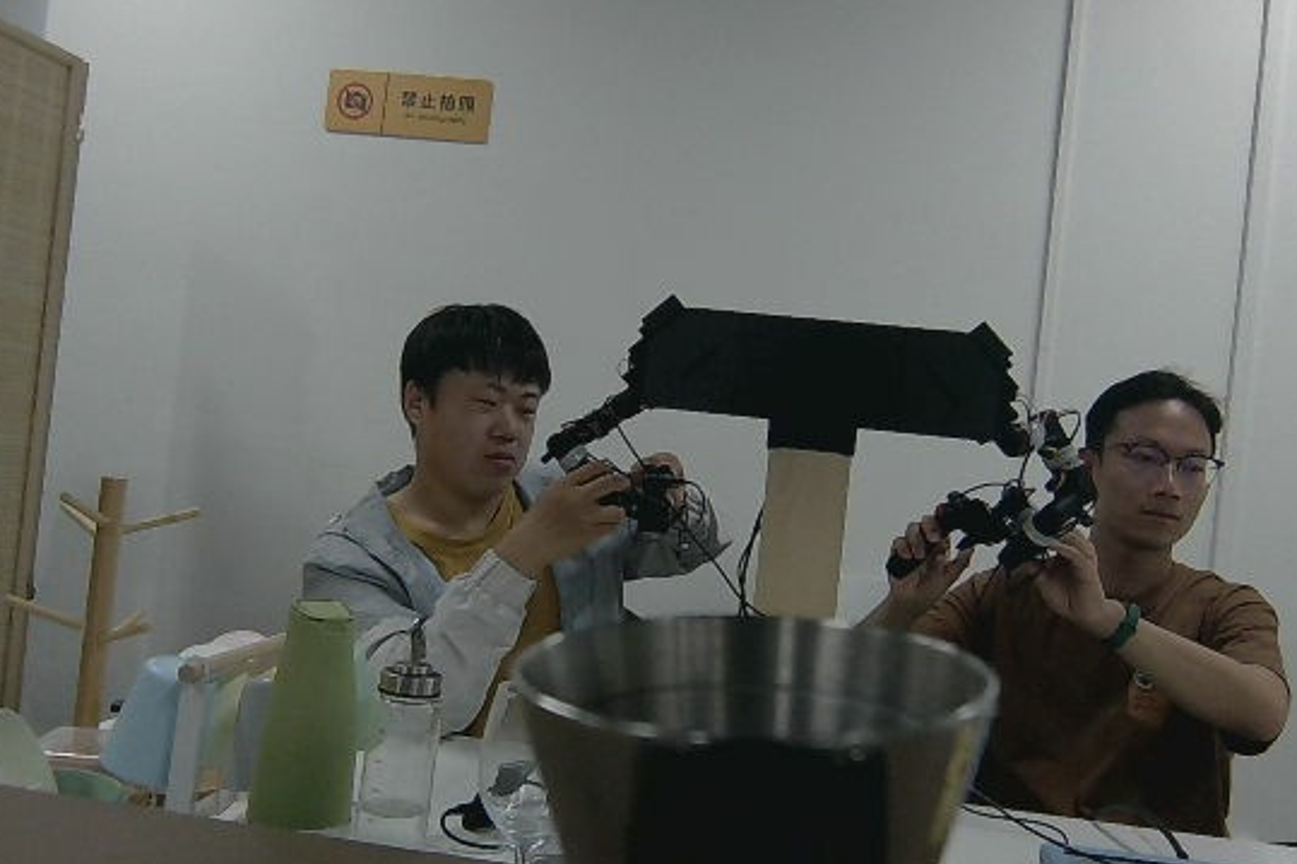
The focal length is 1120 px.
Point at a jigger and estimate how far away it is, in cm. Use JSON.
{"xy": [759, 778], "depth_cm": 24.5}
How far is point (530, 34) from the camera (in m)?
2.686
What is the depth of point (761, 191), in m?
2.627
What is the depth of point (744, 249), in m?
2.627
